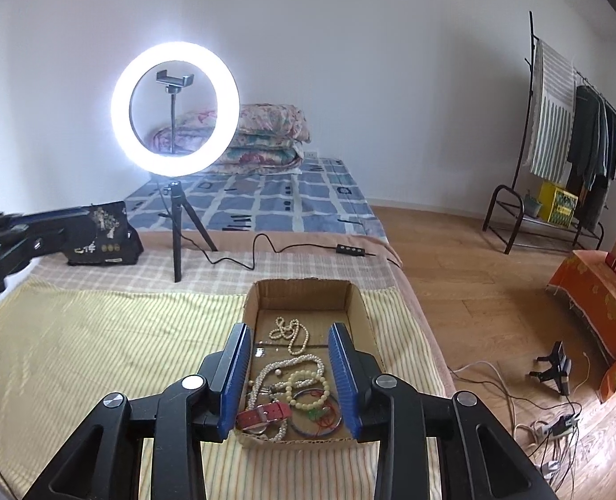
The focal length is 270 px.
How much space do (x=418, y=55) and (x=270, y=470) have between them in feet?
6.41

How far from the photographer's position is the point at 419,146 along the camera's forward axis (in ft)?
5.31

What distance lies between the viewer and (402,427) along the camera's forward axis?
5.6 cm

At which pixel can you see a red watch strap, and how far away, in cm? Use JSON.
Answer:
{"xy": [263, 413], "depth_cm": 24.2}

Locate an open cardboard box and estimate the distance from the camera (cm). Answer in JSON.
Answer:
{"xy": [308, 288], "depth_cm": 44.5}

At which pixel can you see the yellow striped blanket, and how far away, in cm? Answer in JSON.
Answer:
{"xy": [95, 342], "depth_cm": 34.3}

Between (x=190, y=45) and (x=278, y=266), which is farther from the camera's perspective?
(x=278, y=266)

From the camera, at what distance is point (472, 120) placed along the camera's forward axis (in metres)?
1.49

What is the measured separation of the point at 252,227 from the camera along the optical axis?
0.77 m

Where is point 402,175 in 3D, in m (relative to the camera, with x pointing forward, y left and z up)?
(1.730, -0.640, 0.507)

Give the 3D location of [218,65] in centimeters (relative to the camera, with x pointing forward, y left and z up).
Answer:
(34.9, 13.7, 29.8)

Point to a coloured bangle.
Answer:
(317, 422)

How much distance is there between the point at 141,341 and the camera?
36.6cm

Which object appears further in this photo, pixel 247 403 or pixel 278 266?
pixel 278 266

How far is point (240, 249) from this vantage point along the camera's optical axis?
628 mm

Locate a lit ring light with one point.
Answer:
(174, 107)

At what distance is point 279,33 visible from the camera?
1.23m

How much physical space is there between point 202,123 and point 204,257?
779mm

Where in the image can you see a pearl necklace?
[290, 335]

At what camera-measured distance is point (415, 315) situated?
0.49m

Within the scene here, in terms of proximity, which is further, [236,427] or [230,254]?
[230,254]

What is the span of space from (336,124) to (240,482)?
1707 mm

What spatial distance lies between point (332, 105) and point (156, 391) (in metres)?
1.64
